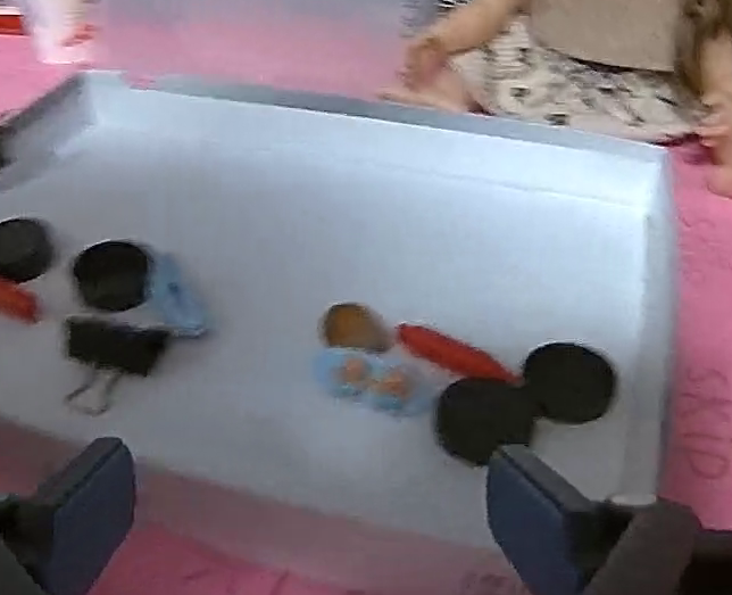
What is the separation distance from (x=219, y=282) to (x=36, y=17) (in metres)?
0.294

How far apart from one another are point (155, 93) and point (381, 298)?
182 millimetres

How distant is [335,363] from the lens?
27.8cm

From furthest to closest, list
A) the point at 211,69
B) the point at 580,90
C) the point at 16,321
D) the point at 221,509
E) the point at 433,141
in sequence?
1. the point at 211,69
2. the point at 580,90
3. the point at 433,141
4. the point at 16,321
5. the point at 221,509

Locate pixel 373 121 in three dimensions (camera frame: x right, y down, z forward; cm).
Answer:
(0.4, -8.2, 39.0)

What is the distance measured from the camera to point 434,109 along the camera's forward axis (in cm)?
38.2

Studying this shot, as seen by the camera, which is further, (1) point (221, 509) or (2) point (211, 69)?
(2) point (211, 69)

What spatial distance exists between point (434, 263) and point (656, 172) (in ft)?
0.369

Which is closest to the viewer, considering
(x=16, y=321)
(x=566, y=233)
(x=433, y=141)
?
(x=16, y=321)

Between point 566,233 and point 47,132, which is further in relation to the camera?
point 47,132

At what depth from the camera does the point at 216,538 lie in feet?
0.747

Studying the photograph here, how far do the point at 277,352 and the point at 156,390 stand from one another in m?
0.045

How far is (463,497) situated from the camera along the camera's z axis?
24.9 centimetres

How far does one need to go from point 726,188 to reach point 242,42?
0.285 metres

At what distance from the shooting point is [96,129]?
431 mm

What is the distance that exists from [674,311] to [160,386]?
6.88 inches

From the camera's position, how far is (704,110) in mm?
383

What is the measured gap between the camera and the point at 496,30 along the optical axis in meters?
0.444

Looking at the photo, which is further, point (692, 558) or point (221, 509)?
point (221, 509)

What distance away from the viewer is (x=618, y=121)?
1.435 feet

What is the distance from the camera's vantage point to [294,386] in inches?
11.23

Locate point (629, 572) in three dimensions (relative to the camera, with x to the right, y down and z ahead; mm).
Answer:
(26, 27, 78)

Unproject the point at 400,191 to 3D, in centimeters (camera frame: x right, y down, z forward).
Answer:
(1.6, -4.7, 37.7)
